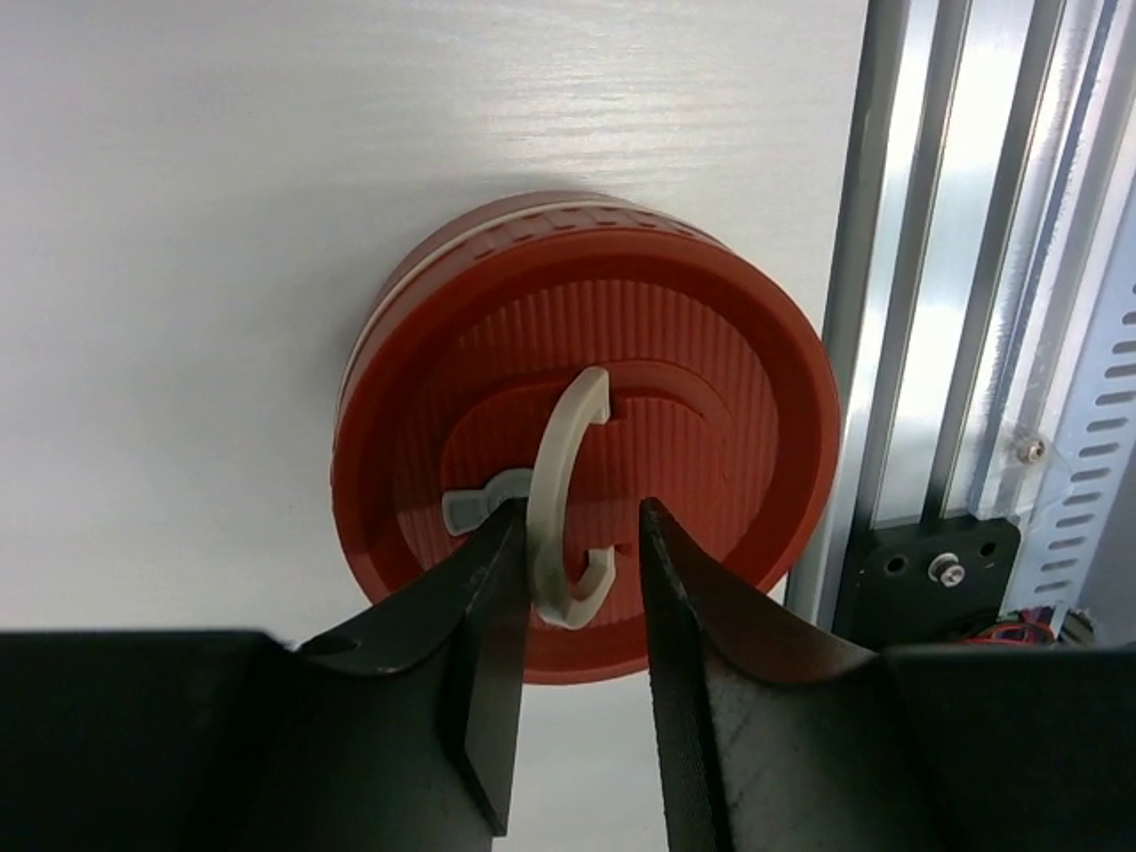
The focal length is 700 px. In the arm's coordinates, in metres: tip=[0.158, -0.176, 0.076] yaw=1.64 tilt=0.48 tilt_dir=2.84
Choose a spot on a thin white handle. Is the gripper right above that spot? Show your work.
Thin white handle: pixel (586, 403)
Going straight down, the gripper lands at: (578, 507)
Offset right in the image ≈ 0.001 m
Offset up in the image ≈ 0.027 m
Image right, in the arm's axes = (cos(yaw), sin(yaw)) = (cos(1.64), sin(1.64)) = (-0.069, 0.998)
Image up, in the arm's axes = (-sin(yaw), cos(yaw)) = (-0.998, -0.069)
Move = offset right * image right + offset up * image up = 0.001 * (-0.069, 0.998) + 0.027 * (-0.998, -0.069) = (-0.027, -0.001) m
New position = tip + move = (0.158, -0.176) + (-0.027, -0.001) = (0.131, -0.177) m
Distance to move = sqrt((-0.027)^2 + (-0.001)^2) = 0.027 m
Lined up (within 0.02 m)? 0.027 >= 0.02, so no
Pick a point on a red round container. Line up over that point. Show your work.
Red round container: pixel (538, 288)
Going straight down, the gripper lands at: (578, 507)
Offset right in the image ≈ -0.007 m
Offset up in the image ≈ 0.049 m
Image right, in the arm's axes = (cos(yaw), sin(yaw)) = (cos(1.64), sin(1.64)) = (-0.069, 0.998)
Image up, in the arm's axes = (-sin(yaw), cos(yaw)) = (-0.998, -0.069)
Move = offset right * image right + offset up * image up = -0.007 * (-0.069, 0.998) + 0.049 * (-0.998, -0.069) = (-0.048, -0.010) m
New position = tip + move = (0.158, -0.176) + (-0.048, -0.010) = (0.110, -0.186) m
Distance to move = sqrt((-0.048)^2 + (-0.010)^2) = 0.049 m
Lined up to begin with (within 0.02 m)? 0.049 >= 0.02, so no
